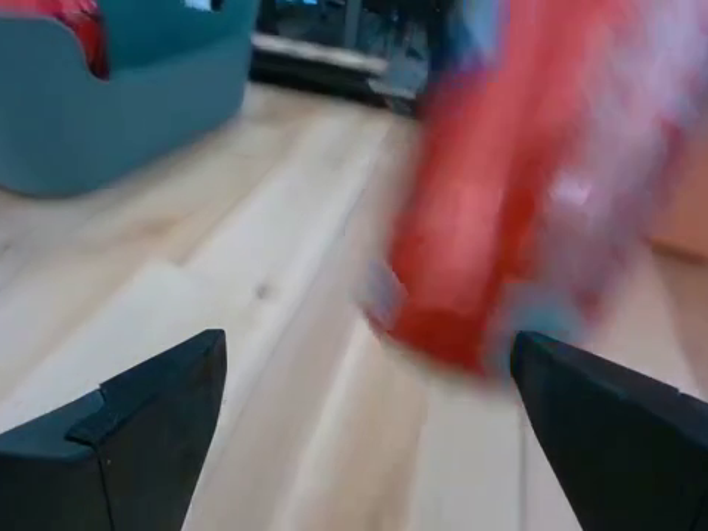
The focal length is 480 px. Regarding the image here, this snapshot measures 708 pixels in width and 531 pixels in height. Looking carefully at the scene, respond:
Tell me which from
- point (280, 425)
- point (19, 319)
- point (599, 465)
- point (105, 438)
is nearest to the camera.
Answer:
point (105, 438)

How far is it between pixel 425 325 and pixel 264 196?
0.255 meters

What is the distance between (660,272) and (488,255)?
0.292 metres

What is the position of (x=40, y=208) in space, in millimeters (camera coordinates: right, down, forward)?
(-203, -37, 296)

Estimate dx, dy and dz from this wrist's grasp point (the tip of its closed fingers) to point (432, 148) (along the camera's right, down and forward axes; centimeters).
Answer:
(1.4, -4.7, 0.2)

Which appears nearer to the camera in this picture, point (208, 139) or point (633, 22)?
point (633, 22)

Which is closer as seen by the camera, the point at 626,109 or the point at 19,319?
the point at 626,109

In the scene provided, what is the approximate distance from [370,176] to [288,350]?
7.74 inches

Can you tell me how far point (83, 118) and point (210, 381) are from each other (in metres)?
0.268

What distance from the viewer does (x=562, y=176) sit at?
0.342ft

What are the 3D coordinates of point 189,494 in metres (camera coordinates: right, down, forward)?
(-0.030, 0.042, 0.086)

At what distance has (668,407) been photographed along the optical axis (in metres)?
0.071

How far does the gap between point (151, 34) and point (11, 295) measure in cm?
34.3

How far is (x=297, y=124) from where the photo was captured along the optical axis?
0.449 meters

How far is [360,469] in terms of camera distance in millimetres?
192

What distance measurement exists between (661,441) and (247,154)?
36.7 centimetres

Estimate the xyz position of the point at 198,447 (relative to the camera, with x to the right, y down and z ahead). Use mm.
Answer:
(-30, 35, 89)

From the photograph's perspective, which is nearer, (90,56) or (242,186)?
(90,56)

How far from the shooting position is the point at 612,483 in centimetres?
7.7

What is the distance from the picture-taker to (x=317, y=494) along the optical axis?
0.592 feet

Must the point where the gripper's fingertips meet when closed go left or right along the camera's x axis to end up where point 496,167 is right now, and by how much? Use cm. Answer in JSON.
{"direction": "right", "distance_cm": 2.7}

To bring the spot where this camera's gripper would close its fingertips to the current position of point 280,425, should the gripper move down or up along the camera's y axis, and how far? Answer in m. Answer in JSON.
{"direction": "down", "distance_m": 0.048}

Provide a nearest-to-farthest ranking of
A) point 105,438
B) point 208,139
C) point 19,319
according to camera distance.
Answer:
point 105,438 → point 19,319 → point 208,139

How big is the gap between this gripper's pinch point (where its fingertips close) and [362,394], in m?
0.117

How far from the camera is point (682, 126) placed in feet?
0.351

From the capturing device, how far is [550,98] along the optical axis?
10.3cm

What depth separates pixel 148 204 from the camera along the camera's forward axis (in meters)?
0.315
